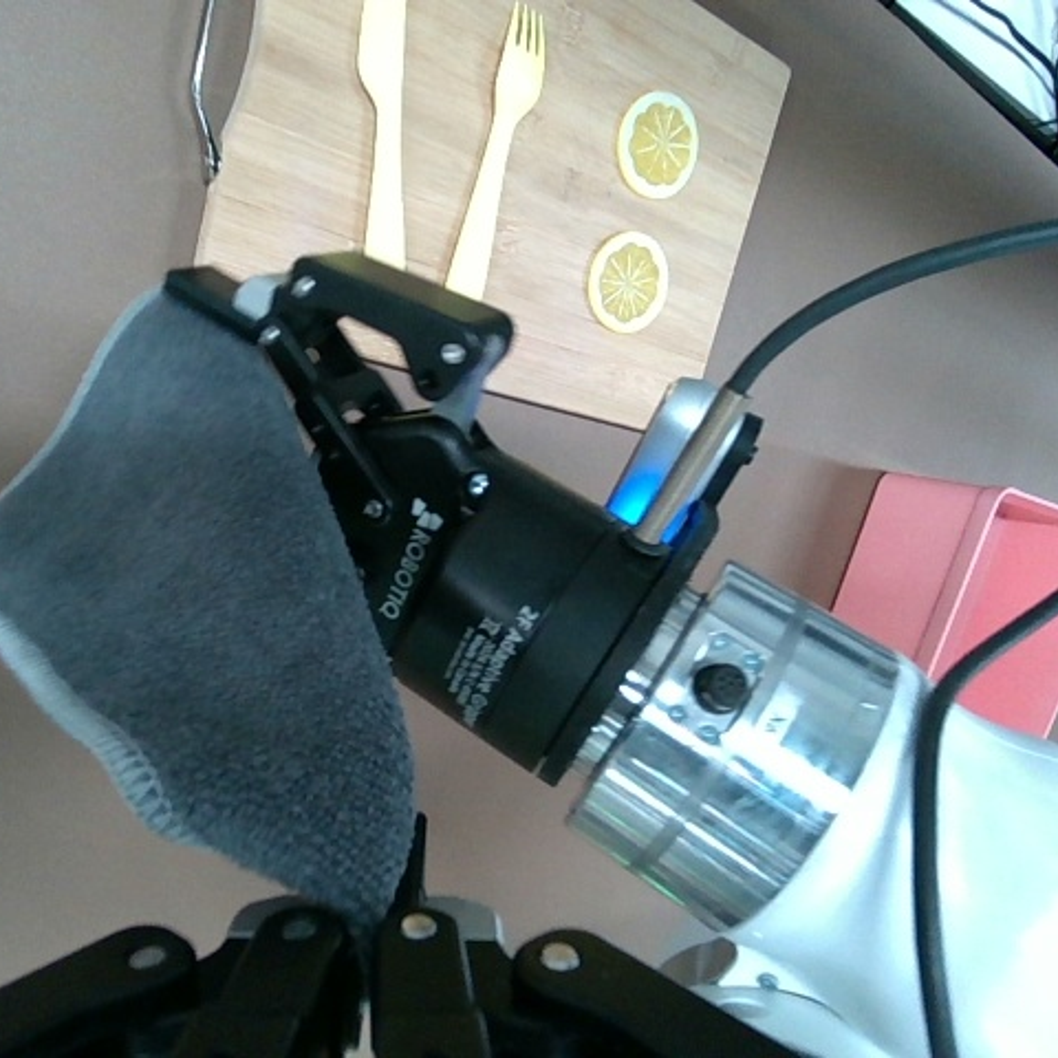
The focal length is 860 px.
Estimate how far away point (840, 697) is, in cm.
21.7
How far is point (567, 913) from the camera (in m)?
0.663
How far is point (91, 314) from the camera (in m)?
0.384
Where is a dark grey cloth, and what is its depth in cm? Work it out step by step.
Location: (157, 574)
Opposite edges: (97, 754), (339, 536)
Size in pixels = sqrt((339 - 97)**2 + (754 - 536)**2) = 326 px
Physical size ~ 6.1 cm
Depth = focal length * physical size / size in pixels = 860 * 6.1 / 326 = 16.1 cm
